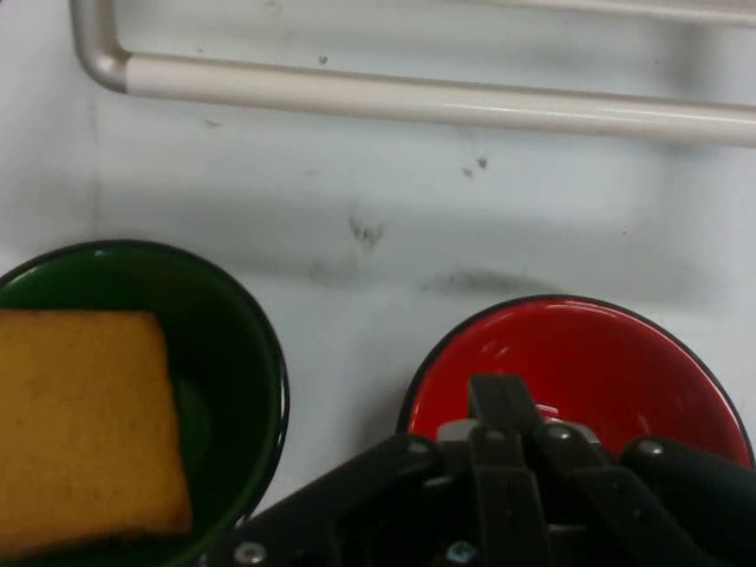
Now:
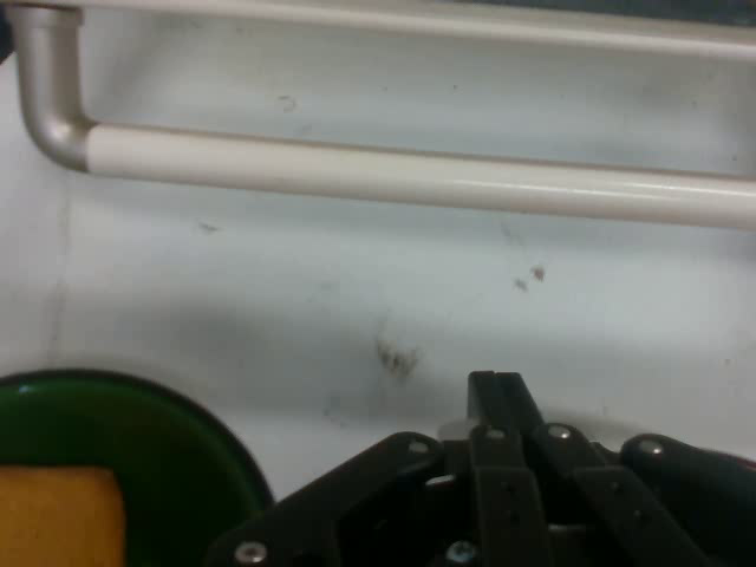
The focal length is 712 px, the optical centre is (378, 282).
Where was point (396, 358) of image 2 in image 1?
[365, 232]
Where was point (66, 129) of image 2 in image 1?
[110, 61]
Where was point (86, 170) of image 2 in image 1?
[124, 92]
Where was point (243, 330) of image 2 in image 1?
[245, 210]
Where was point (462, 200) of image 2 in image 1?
[407, 115]
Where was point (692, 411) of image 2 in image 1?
[593, 271]
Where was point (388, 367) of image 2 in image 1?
[358, 238]
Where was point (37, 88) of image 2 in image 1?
[86, 29]
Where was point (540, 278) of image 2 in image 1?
[483, 166]
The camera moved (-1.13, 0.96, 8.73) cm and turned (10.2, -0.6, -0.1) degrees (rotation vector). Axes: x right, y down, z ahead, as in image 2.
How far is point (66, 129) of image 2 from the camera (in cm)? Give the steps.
Match in image 1: (110, 61)
Lens distortion: small
Corrected for the turn = (110, 61) rotated by (-10.2, 0.6, 0.1) degrees = (129, 194)
Parallax in y = 194 − 129 = 65 px
Pixels from centre = 194 − 282 = -88 px
Depth = (focal length × move down − pixels from centre × move ahead) ÷ parallax = (712 × 0.96 − (-88) × 8.73) ÷ 65 = (683.52 − (-768.24)) ÷ 65 = 1451.76 ÷ 65 = 22.3 cm
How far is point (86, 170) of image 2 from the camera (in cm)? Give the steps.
Match in image 1: (124, 92)
Lens distortion: small
Corrected for the turn = (124, 92) rotated by (-10.2, 0.6, 0.1) degrees = (140, 223)
Parallax in x = 140 − 86 = 54 px
Pixels from centre = 140 − 378 = -238 px
Depth = (focal length × move right − pixels from centre × move ahead) ÷ parallax = (712 × (-1.13) − (-238) × 8.73) ÷ 54 = (-804.56 − (-2077.74)) ÷ 54 = 1273.18 ÷ 54 = 23.6 cm
